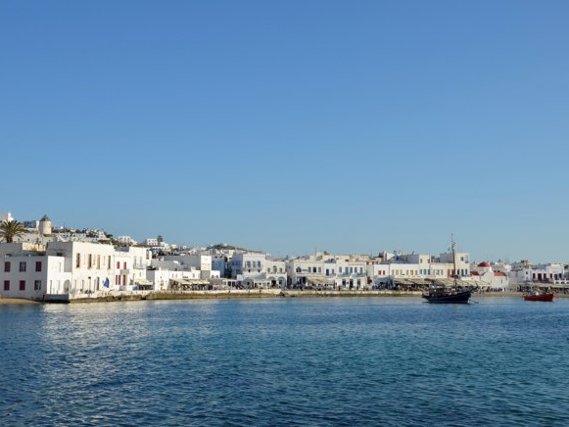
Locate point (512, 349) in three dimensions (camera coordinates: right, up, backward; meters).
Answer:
(14.16, -8.42, -40.46)

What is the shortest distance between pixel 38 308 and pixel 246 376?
42.7 metres

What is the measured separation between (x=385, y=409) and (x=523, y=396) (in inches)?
253

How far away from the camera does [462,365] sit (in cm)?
3258

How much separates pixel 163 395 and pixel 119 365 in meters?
7.51

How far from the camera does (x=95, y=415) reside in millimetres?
21040

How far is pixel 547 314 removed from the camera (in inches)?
3105

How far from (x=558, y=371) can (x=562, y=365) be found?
2364 millimetres

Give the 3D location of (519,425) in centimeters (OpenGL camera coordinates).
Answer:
(730, -659, -2026)

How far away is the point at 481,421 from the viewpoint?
67.4 feet

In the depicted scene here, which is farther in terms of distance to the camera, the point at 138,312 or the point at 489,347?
the point at 138,312

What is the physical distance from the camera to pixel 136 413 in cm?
2130

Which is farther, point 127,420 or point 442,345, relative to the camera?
point 442,345

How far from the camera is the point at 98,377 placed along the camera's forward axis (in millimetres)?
27805

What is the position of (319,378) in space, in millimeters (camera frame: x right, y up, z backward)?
(1513, -7075, -28088)

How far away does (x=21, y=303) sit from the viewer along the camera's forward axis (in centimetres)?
7224

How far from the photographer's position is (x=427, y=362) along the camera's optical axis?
33446mm

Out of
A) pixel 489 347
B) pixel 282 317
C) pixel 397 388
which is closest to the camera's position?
pixel 397 388

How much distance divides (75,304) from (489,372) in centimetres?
5529

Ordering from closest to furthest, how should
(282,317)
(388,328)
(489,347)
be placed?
(489,347), (388,328), (282,317)

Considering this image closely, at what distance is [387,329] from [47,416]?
36.0 m

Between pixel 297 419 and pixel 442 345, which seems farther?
pixel 442 345

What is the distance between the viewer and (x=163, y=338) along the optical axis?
42823 millimetres
